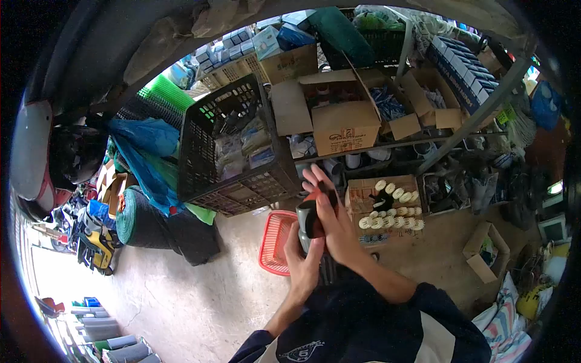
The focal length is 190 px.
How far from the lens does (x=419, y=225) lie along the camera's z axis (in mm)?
841

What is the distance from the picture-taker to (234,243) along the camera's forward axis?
1.533 metres

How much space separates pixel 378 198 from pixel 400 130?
0.579 meters

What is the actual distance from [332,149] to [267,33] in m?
0.586

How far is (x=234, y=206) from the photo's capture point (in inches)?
26.53

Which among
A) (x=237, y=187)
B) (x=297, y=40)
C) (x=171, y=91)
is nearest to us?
(x=237, y=187)

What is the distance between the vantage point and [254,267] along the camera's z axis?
1.463 m

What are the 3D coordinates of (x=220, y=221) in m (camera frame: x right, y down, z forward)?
(-0.679, 0.333, 1.610)

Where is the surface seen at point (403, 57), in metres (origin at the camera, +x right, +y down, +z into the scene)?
(0.540, -0.628, 0.632)

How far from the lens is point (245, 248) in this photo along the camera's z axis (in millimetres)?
1511

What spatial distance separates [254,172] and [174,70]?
160.1 cm

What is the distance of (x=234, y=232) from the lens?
5.146 ft

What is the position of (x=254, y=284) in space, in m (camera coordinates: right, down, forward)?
(-0.339, 0.858, 1.410)

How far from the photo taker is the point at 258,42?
0.629 meters

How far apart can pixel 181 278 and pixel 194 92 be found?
2303mm

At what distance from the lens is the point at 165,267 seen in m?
1.646

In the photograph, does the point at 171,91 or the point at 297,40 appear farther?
the point at 171,91

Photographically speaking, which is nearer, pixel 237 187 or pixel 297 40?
pixel 237 187

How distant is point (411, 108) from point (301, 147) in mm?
528

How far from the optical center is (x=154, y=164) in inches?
17.68

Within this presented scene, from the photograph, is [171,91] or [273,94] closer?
[273,94]

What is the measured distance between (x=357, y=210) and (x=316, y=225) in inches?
35.74

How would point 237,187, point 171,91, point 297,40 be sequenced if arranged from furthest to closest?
point 171,91 → point 297,40 → point 237,187
